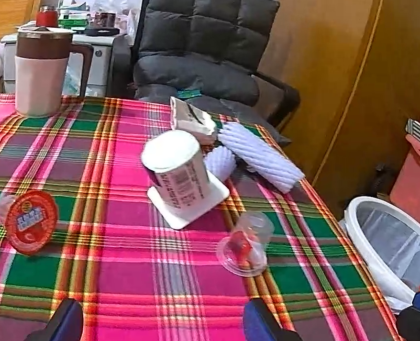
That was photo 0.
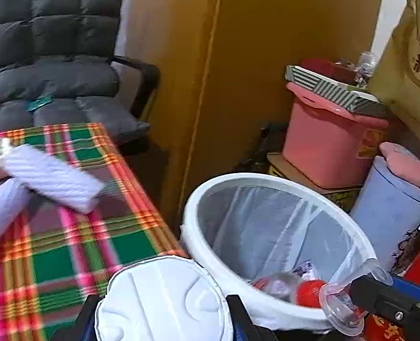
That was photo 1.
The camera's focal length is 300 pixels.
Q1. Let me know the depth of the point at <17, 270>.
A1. From where the picture was taken, the point at <17, 270> is about 194mm away.

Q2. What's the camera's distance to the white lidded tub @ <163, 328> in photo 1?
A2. The picture puts the white lidded tub @ <163, 328> in photo 1 at a depth of 82mm.

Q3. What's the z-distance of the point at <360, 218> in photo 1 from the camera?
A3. Seen from the camera, the point at <360, 218> in photo 1 lies at a depth of 639mm.

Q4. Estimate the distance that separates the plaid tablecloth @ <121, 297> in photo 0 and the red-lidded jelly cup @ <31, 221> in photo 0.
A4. The plaid tablecloth @ <121, 297> in photo 0 and the red-lidded jelly cup @ <31, 221> in photo 0 are 84mm apart.

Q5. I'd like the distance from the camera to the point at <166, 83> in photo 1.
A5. The point at <166, 83> in photo 1 is at a depth of 775mm.

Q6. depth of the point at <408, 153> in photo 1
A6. The camera is separated from the point at <408, 153> in photo 1 by 582mm.

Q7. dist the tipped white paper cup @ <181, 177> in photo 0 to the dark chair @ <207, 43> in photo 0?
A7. Taking depth into account, the tipped white paper cup @ <181, 177> in photo 0 and the dark chair @ <207, 43> in photo 0 are 799mm apart.

